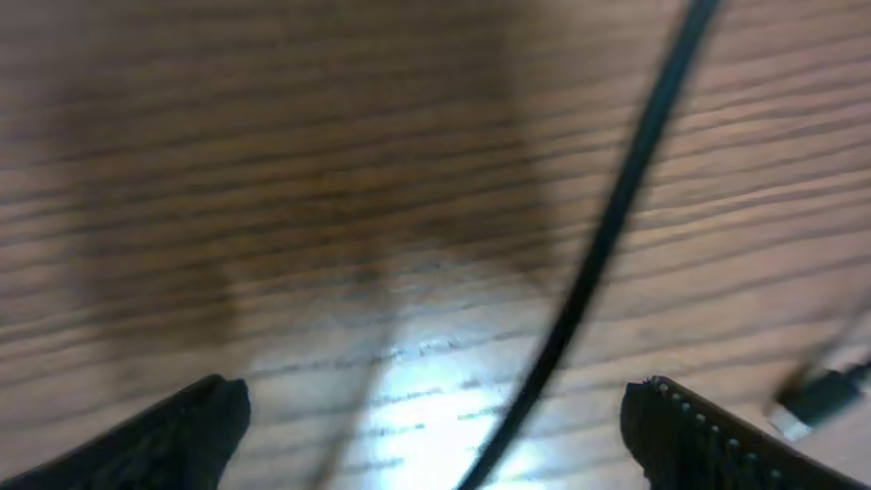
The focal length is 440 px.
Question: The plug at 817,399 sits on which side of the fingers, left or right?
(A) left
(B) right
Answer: (B)

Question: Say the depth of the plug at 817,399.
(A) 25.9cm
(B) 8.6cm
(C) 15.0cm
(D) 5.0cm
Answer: (C)

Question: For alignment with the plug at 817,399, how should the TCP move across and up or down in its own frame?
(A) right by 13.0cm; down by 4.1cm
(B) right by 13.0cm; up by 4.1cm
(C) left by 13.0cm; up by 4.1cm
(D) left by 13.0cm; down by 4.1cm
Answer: (A)

